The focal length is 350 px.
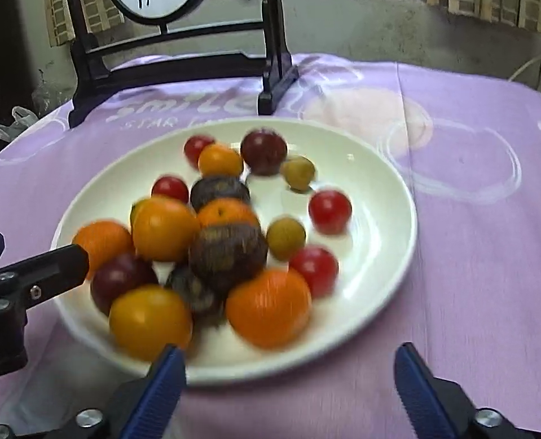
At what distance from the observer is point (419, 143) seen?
0.32 metres

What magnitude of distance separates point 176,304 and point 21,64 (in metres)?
1.73

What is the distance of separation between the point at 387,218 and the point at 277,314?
11.2 centimetres

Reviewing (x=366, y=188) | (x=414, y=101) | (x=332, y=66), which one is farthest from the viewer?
(x=332, y=66)

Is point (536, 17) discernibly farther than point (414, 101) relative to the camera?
Yes

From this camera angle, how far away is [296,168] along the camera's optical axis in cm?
27.1

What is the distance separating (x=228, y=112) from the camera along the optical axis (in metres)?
0.42

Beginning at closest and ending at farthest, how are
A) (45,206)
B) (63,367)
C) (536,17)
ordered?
(63,367) < (45,206) < (536,17)

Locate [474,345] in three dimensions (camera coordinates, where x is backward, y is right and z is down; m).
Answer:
(-0.161, 0.115, 0.068)

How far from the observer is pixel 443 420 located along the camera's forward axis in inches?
2.56

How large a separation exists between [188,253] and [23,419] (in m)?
0.16

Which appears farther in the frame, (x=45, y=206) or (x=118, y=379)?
(x=45, y=206)

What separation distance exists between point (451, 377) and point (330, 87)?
15.41 inches

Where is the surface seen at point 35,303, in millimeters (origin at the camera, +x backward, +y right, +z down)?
(-108, -91, 29)

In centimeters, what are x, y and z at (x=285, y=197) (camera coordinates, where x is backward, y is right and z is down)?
(-27.3, 1.1, -1.7)

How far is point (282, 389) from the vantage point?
16.2cm

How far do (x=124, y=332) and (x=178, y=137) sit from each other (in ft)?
0.71

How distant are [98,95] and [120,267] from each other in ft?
1.67

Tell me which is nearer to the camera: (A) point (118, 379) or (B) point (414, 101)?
(A) point (118, 379)

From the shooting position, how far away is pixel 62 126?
511mm

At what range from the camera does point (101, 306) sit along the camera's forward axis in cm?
17.1

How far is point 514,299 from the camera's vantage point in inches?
6.94

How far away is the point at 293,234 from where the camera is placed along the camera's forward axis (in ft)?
0.69
